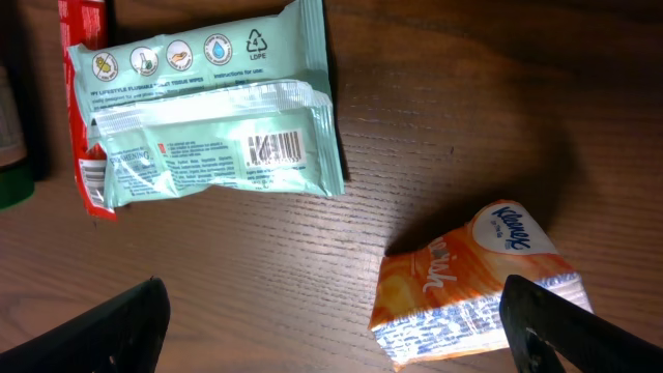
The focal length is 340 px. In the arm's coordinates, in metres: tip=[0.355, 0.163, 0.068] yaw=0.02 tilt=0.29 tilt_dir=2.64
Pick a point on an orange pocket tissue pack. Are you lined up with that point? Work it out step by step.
Orange pocket tissue pack: at (436, 322)
Going straight down, the gripper lands at: (368, 211)
Offset right in the image: about 0.033 m
Offset up in the image: about -0.020 m
Image right, in the arm's axes = (cos(yaw), sin(yaw)) = (cos(0.02), sin(0.02)) = (1.000, 0.020)
Image up, in the arm's axes = (-sin(yaw), cos(yaw)) = (-0.020, 1.000)
Move = offset right * image right + offset up * image up = 0.033 * (1.000, 0.020) + (-0.020) * (-0.020, 1.000) = (0.033, -0.019) m
New position = tip + move = (0.355, 0.163) + (0.033, -0.019) = (0.388, 0.144) m
Distance to move = sqrt(0.033^2 + (-0.019)^2) = 0.038 m
Lined up (within 0.02 m)? 0.038 >= 0.02, so no
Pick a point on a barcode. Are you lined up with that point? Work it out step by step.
Barcode: at (93, 167)
Going straight down, the gripper lands at: (368, 211)
Offset right in the image: about -0.154 m
Offset up in the image: about 0.016 m
Image right, in the arm's axes = (cos(yaw), sin(yaw)) = (cos(0.02), sin(0.02)) = (1.000, 0.020)
Image up, in the arm's axes = (-sin(yaw), cos(yaw)) = (-0.020, 1.000)
Move = offset right * image right + offset up * image up = -0.154 * (1.000, 0.020) + 0.016 * (-0.020, 1.000) = (-0.154, 0.013) m
New position = tip + move = (0.355, 0.163) + (-0.154, 0.013) = (0.201, 0.176) m
Distance to move = sqrt((-0.154)^2 + 0.013^2) = 0.155 m
Lined up (within 0.02 m)? 0.155 >= 0.02, so no
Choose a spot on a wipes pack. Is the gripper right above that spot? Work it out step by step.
Wipes pack: at (244, 136)
Going straight down, the gripper lands at: (368, 211)
Offset right in the image: about -0.054 m
Offset up in the image: about 0.038 m
Image right, in the arm's axes = (cos(yaw), sin(yaw)) = (cos(0.02), sin(0.02)) = (1.000, 0.020)
Image up, in the arm's axes = (-sin(yaw), cos(yaw)) = (-0.020, 1.000)
Move = offset right * image right + offset up * image up = -0.054 * (1.000, 0.020) + 0.038 * (-0.020, 1.000) = (-0.055, 0.037) m
New position = tip + move = (0.355, 0.163) + (-0.055, 0.037) = (0.300, 0.200) m
Distance to move = sqrt((-0.055)^2 + 0.037^2) = 0.066 m
Lined up (within 0.02 m)? 0.066 >= 0.02, so no
